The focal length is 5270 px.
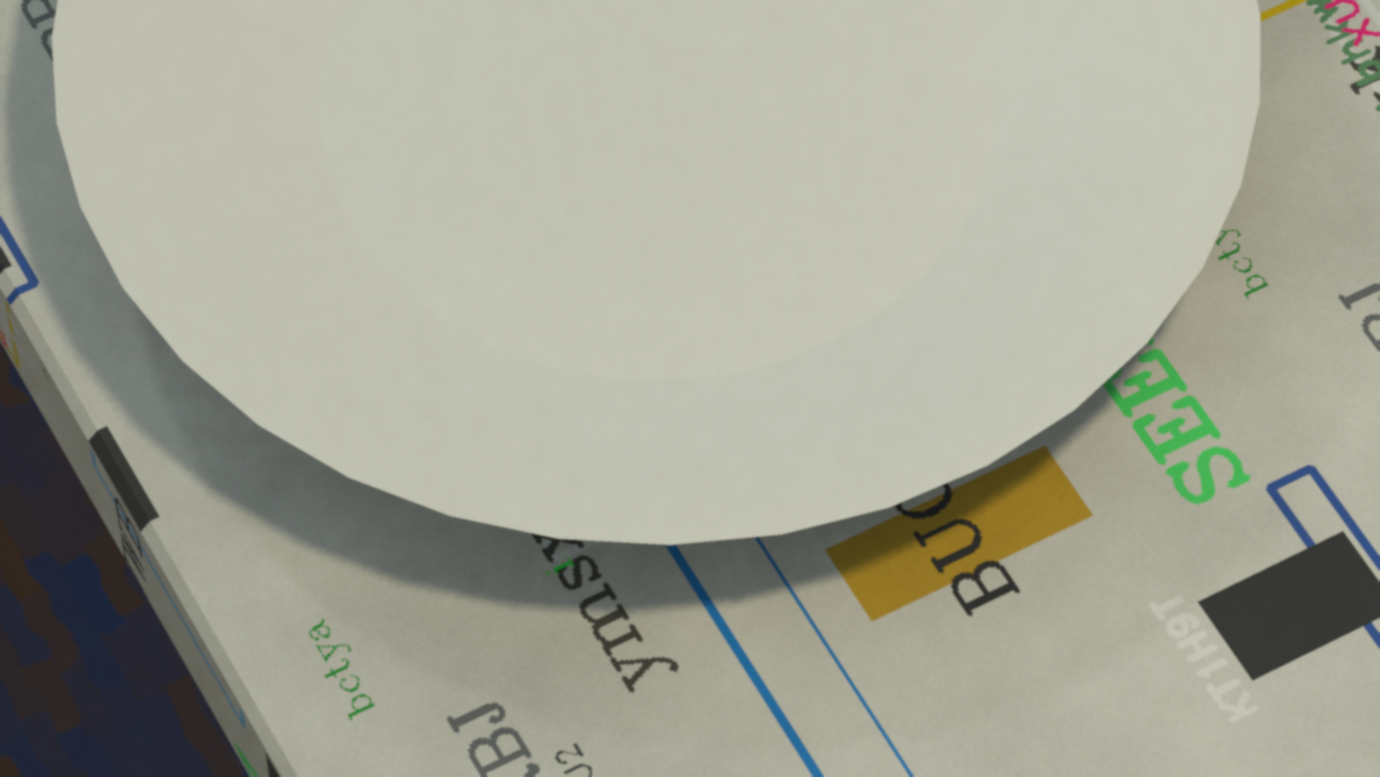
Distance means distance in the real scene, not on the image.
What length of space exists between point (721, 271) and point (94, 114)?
11.4cm

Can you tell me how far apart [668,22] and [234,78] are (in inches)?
3.17

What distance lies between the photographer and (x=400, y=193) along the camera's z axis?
94.6 cm

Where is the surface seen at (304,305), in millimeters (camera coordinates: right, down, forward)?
(-68, -15, 925)

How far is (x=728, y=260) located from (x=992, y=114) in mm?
58

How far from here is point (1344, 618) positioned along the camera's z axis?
90.4 cm

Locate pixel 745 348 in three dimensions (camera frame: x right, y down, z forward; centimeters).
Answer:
(1.0, -0.7, 92.9)

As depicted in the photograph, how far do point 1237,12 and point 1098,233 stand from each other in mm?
50

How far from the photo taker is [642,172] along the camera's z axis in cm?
94.9

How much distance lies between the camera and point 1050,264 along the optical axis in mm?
929

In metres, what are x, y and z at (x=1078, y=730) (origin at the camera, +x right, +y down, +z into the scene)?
(0.066, 0.058, 0.892)

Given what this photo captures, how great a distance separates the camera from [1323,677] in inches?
35.33

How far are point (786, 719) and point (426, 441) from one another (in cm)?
7.8

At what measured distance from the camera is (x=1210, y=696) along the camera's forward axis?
895mm

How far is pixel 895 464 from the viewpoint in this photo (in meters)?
0.895

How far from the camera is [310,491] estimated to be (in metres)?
0.917

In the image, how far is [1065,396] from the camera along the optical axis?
0.899m

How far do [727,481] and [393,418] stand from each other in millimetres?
59
